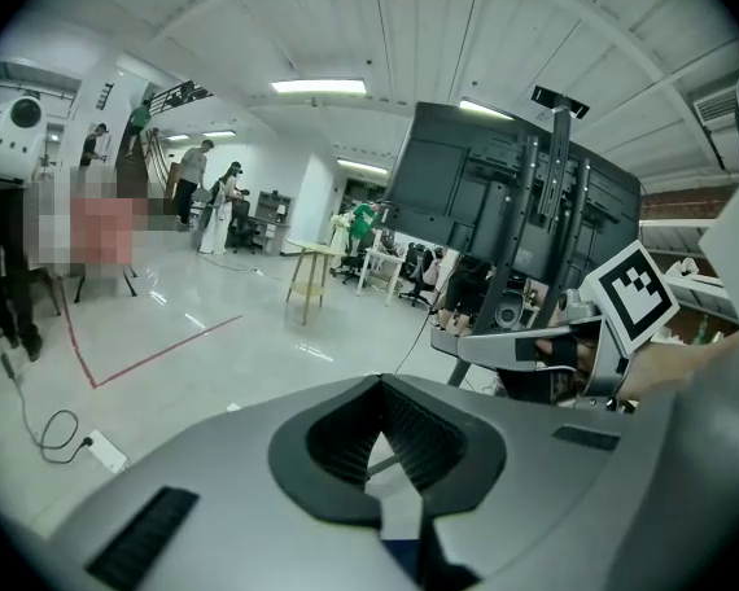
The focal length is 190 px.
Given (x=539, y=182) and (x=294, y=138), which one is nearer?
(x=539, y=182)

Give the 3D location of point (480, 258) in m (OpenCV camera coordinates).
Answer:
(0.411, -0.134, 0.659)

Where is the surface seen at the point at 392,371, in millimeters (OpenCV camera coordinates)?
(180, 613, 1526)

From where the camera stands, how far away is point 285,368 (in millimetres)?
1193

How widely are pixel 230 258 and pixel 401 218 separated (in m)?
3.241

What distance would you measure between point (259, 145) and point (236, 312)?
4358 millimetres

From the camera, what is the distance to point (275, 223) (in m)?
3.621

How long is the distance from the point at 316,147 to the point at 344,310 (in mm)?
3771

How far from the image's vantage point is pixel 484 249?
646 mm

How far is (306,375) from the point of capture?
120.3 centimetres

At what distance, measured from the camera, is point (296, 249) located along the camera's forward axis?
443.3cm

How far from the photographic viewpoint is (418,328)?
8.384ft

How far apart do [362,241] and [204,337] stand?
3.118 m

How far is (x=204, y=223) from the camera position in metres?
2.574

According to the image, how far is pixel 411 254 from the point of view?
3.857m

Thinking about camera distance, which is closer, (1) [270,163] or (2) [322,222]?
(1) [270,163]

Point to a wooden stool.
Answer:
(309, 271)
